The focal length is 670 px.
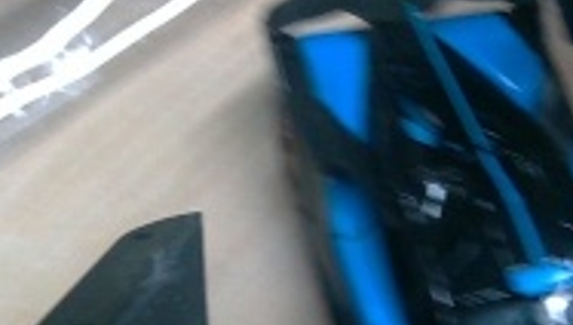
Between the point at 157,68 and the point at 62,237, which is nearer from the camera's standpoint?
the point at 62,237

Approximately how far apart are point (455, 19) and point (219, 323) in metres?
0.09

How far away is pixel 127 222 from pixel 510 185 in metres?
0.09

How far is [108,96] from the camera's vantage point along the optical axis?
0.19m

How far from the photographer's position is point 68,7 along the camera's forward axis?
0.21m

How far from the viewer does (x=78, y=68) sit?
0.19m

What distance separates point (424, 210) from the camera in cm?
12.8

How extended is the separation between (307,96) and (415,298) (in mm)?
51

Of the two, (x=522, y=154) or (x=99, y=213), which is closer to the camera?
(x=522, y=154)

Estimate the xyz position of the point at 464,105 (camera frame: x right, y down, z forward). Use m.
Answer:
(0.038, -0.012, 0.142)

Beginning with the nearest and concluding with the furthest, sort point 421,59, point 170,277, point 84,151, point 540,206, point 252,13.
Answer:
point 170,277 → point 540,206 → point 421,59 → point 84,151 → point 252,13

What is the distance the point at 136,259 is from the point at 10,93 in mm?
117

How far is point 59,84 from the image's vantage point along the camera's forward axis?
0.19 meters

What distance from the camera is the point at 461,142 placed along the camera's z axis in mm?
137

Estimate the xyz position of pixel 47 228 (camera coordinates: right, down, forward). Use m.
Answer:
(-0.055, 0.016, 0.159)

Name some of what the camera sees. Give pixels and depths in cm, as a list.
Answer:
- car (488, 320): 11.4 cm

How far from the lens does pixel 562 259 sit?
0.12 m

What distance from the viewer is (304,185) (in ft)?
0.49
